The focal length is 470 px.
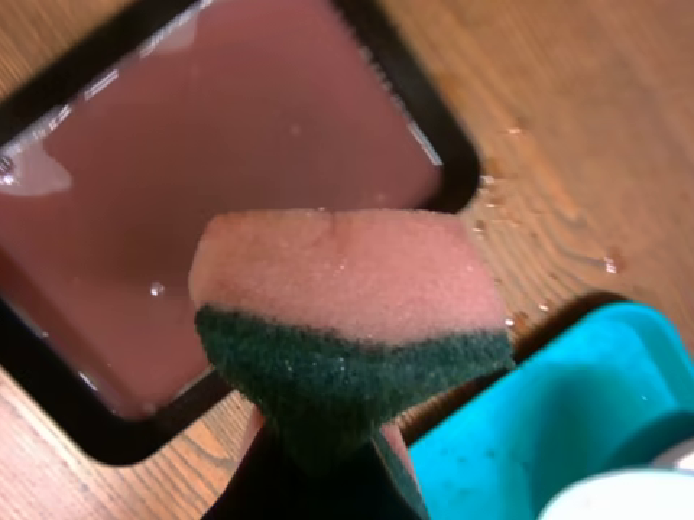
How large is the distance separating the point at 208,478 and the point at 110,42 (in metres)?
0.27

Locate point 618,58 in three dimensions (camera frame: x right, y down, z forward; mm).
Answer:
(175, -131, 316)

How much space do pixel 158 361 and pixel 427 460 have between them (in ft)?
0.62

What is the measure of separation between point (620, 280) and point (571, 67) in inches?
5.84

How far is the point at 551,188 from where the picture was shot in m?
0.32

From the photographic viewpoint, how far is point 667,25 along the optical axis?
0.32 meters

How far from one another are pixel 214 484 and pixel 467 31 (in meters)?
0.33

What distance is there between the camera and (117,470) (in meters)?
0.28

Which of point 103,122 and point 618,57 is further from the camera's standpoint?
point 618,57

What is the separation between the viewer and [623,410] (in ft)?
1.14

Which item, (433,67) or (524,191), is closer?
(433,67)

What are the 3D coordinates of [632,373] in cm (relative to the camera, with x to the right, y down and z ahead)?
(20.2, 8.1, 34.6)

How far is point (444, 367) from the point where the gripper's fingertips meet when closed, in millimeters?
32

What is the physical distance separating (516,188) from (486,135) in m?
0.04

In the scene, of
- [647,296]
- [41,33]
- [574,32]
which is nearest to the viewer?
[41,33]

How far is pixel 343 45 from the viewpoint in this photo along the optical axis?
0.27 meters

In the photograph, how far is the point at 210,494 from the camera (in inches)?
11.70

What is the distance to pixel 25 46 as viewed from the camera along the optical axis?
0.24 metres

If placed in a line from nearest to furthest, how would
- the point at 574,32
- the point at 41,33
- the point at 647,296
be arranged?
1. the point at 41,33
2. the point at 574,32
3. the point at 647,296

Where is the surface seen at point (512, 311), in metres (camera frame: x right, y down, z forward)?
(0.110, 0.035, 0.324)

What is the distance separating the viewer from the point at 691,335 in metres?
0.36

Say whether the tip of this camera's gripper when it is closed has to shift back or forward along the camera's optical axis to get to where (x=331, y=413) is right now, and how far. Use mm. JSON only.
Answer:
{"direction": "back", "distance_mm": 20}

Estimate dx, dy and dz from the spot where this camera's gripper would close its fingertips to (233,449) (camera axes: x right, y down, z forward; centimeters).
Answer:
(-6.5, 8.8, 20.2)

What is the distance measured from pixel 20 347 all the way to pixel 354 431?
0.812ft

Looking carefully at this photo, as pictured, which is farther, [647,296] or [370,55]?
[647,296]

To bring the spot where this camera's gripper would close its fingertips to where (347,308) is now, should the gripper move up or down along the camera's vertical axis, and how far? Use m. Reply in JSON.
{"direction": "up", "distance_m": 0.026}

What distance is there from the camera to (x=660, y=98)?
32.6 centimetres
